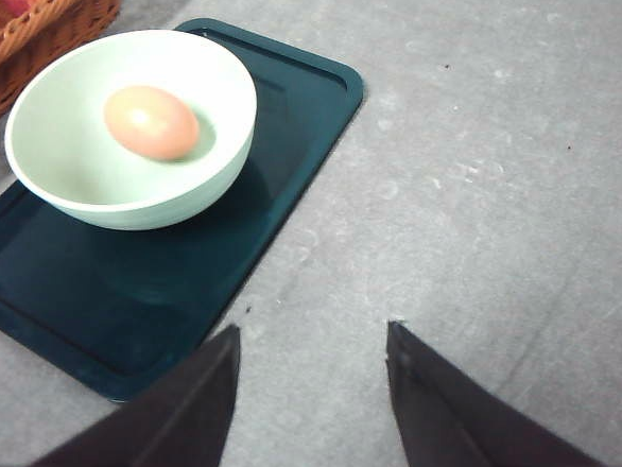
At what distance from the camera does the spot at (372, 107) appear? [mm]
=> 343 mm
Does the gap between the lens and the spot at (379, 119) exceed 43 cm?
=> nope
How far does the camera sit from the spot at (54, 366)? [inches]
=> 9.9 in
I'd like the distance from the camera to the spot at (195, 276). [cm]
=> 27.4 cm
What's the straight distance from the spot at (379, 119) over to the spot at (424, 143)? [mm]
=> 37 mm
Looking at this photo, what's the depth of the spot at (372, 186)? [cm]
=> 30.9 cm
